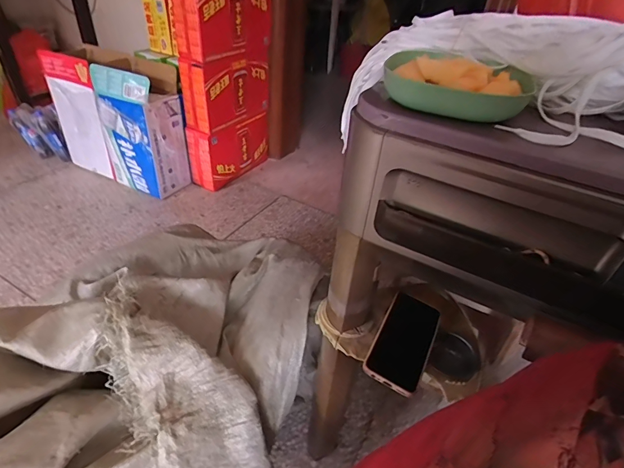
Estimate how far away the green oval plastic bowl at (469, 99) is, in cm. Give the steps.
Opposite edges: (384, 66), (533, 97)
Physical span ≈ 15.4 cm
Span in pixels = √((533 - 384)² + (97 - 66)²) = 152 px
Focal length ≈ 380 px
Distance = focal length × physical span / span in pixels = 380 × 15.4 / 152 = 38.5 cm
